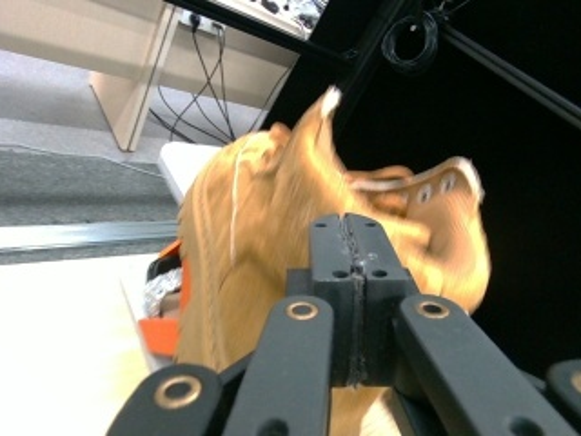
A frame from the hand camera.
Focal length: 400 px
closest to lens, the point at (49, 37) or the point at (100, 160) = point at (49, 37)
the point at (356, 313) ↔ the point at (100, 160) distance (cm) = 168
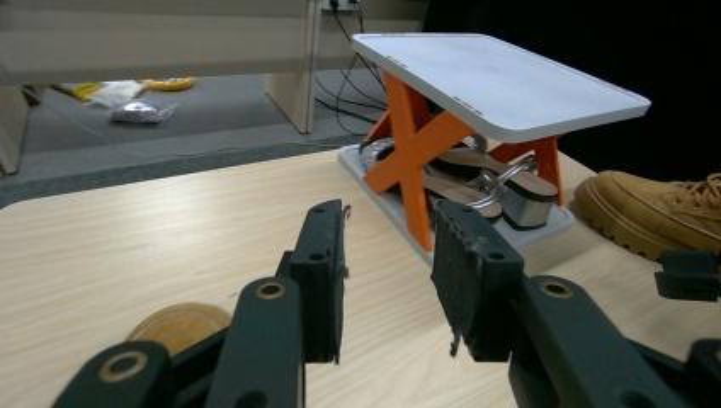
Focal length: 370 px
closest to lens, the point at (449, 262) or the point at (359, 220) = point at (449, 262)
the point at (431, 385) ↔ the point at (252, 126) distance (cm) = 177
